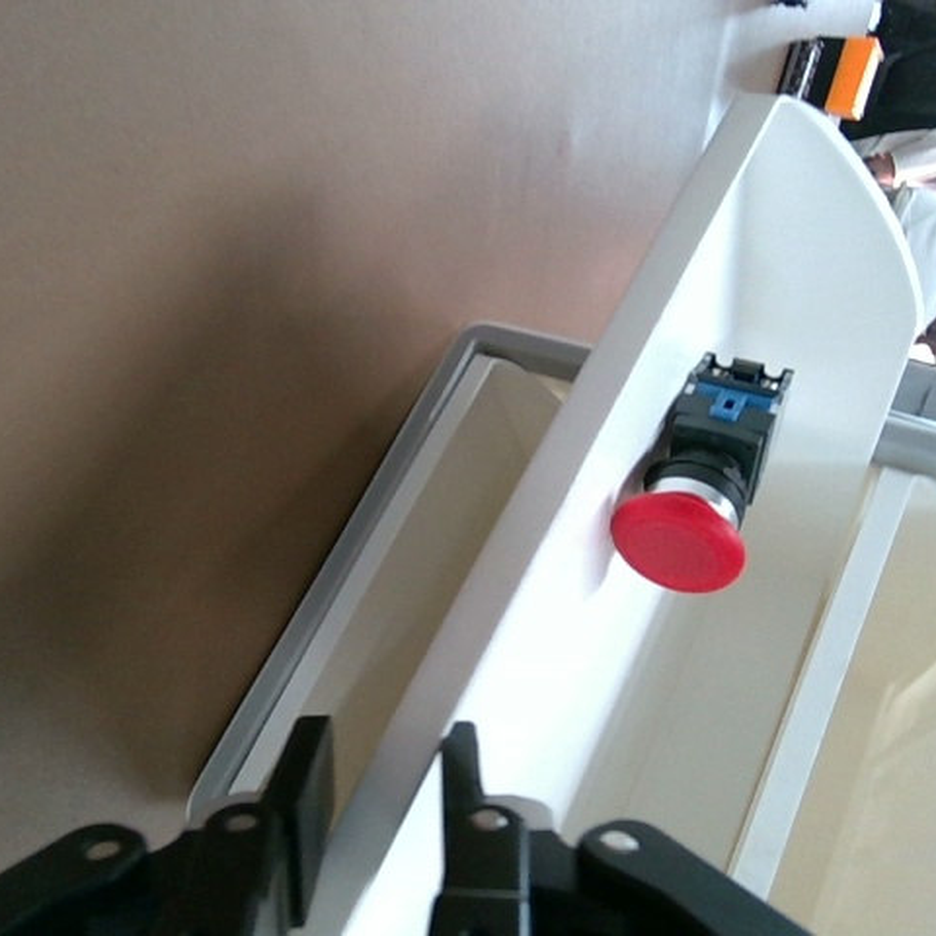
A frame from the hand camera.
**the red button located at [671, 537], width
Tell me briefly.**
For the red button located at [671, 537], the width is 3.9 centimeters.

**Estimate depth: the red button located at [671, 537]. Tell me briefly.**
Measured from the camera, the red button located at [671, 537] is 21.4 centimeters away.

